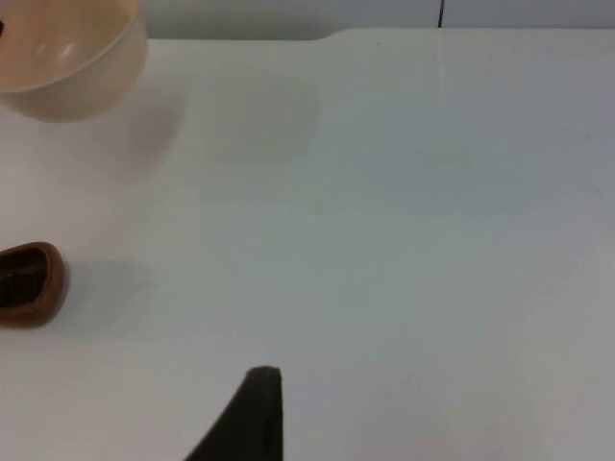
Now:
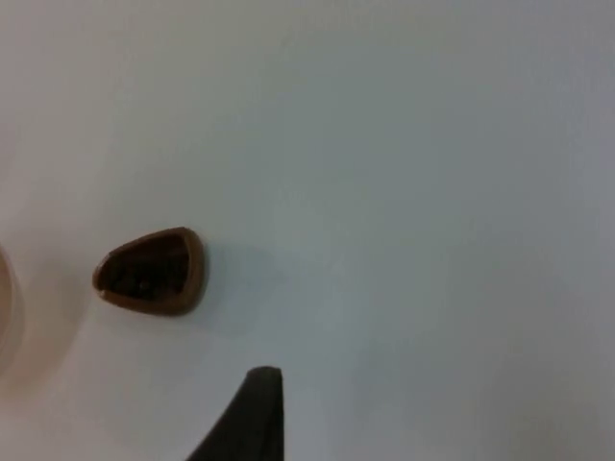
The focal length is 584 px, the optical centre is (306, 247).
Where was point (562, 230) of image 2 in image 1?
[391, 232]
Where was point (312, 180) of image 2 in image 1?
[175, 205]
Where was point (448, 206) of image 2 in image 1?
[297, 219]
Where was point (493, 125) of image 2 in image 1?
[331, 160]
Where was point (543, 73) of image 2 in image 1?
[369, 124]
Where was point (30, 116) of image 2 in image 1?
out of view
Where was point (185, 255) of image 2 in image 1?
[45, 268]
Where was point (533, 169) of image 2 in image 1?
[365, 190]
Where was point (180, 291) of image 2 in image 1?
[37, 300]
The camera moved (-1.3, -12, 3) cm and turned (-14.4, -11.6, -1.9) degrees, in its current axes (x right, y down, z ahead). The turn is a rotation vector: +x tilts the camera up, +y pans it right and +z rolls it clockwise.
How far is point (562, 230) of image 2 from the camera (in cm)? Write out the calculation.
Match in image 1: (391, 232)
Lens distortion: small
Without the rotation = (391, 232) rotated by (14.4, 11.6, 1.9) degrees = (527, 81)
Disparity in y = 81 − 230 = -149 px
Pixels from centre = 81 − 247 = -166 px
Depth = (focal length × move down − pixels from centre × move ahead) / disparity = (584 × (-12) − (-166) × 3) / (-149) = (-7008 − (-498)) / (-149) = -6510 / (-149) = 43.7 cm
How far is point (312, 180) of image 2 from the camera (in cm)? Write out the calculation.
Match in image 1: (175, 205)
Lens distortion: small
Without the rotation = (175, 205) rotated by (14.4, 11.6, 1.9) degrees = (296, 51)
Disparity in y = 51 − 180 = -129 px
Pixels from centre = 51 − 247 = -196 px
Depth = (focal length × move down − pixels from centre × move ahead) / disparity = (584 × (-12) − (-196) × 3) / (-129) = (-7008 − (-588)) / (-129) = -6420 / (-129) = 49.8 cm
